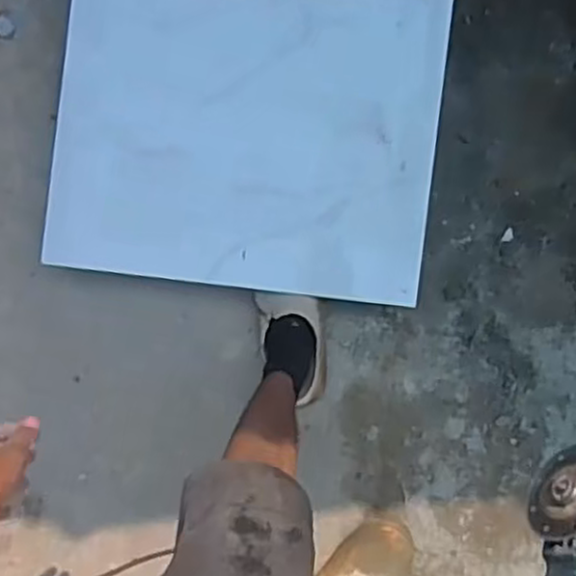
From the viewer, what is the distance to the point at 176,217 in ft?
3.849

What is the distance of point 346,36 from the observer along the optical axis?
3.649 ft

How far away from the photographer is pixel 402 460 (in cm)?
124.3

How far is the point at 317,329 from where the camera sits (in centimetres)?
117.9

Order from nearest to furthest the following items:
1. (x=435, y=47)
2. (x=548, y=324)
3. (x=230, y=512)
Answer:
(x=230, y=512) → (x=435, y=47) → (x=548, y=324)

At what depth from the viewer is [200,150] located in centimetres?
116.2

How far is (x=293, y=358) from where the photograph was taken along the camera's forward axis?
46.27 inches

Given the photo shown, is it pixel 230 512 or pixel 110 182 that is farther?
pixel 110 182

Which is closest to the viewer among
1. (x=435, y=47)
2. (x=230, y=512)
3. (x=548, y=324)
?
(x=230, y=512)

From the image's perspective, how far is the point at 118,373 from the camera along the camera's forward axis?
49.99 inches

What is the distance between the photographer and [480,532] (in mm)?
1227

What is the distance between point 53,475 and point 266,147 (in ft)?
2.130

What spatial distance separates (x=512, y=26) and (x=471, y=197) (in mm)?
296

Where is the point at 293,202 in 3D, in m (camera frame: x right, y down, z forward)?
(0.011, -0.137, 1.167)

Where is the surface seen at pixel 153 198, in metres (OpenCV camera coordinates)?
(-0.206, -0.141, 1.169)

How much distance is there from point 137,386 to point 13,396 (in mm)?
200

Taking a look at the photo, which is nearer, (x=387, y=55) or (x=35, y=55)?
(x=387, y=55)

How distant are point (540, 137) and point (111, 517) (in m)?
0.972

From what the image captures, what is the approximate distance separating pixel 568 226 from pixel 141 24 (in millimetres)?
763

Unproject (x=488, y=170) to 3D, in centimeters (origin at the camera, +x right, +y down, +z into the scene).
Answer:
(34.5, -20.2, 122.9)

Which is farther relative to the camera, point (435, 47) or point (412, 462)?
point (412, 462)

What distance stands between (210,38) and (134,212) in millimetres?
294

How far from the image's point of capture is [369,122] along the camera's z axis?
1.137 metres
